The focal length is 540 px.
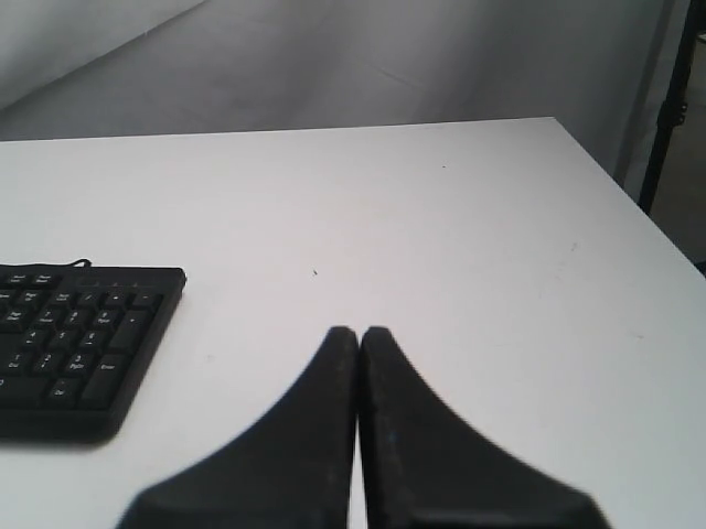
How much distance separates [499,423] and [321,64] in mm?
690

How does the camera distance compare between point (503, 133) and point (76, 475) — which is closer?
point (76, 475)

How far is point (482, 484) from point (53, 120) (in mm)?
971

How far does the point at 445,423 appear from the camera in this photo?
76 mm

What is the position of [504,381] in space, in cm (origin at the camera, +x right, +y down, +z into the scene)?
(9.4, 8.6, 33.7)

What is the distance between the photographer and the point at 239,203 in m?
0.53

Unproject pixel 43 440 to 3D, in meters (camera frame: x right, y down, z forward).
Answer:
(-0.172, 0.110, 0.306)

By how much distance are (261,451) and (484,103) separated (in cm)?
91.5

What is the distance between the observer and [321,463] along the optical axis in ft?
0.21

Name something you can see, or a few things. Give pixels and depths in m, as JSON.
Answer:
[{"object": "dark stand leg", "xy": [667, 105], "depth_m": 0.856}]

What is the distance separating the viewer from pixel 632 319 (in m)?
0.38

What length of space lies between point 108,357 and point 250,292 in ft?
0.37

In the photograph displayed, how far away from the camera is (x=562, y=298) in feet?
1.31

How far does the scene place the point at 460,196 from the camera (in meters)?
0.53

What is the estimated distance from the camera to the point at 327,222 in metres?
0.49

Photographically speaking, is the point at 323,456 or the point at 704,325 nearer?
the point at 323,456

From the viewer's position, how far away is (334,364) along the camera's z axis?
0.314 feet

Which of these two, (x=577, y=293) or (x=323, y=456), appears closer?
(x=323, y=456)
